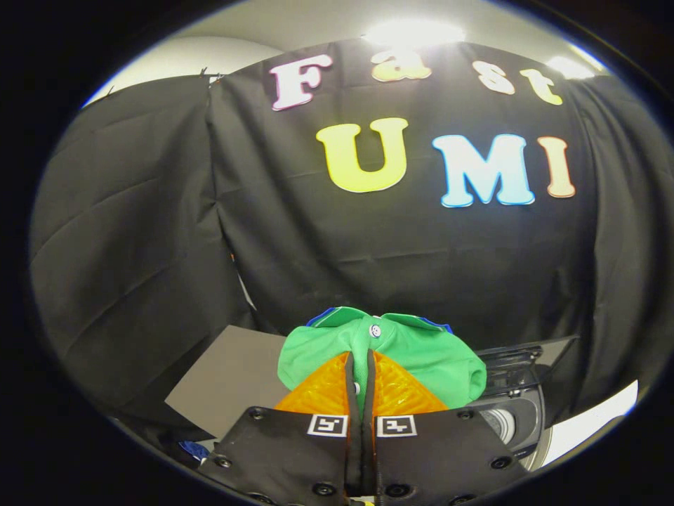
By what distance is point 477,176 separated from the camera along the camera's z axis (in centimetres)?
67.8

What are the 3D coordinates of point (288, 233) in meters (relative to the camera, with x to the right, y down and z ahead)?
(-0.203, -0.092, 0.934)

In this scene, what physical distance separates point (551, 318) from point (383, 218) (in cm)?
113.6

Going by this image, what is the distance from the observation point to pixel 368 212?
2.802 feet

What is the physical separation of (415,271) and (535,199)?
0.616 meters

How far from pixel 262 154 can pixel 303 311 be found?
2.663ft

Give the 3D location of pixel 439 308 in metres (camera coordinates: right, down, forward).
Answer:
(0.439, 0.276, 0.893)

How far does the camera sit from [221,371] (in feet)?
1.231

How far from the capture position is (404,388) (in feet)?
0.289

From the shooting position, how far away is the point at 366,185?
0.823m

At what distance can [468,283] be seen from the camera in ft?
2.700

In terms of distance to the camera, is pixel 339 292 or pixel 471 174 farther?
pixel 339 292

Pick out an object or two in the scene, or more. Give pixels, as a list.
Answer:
- open washing machine [514, 415]
- green shirt [396, 348]

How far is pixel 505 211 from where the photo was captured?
0.686 metres

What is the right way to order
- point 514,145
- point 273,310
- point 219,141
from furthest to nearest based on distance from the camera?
point 273,310 > point 219,141 > point 514,145

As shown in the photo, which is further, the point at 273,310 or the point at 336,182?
the point at 273,310

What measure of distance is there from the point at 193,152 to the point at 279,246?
63.4 centimetres

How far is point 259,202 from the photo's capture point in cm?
87.6
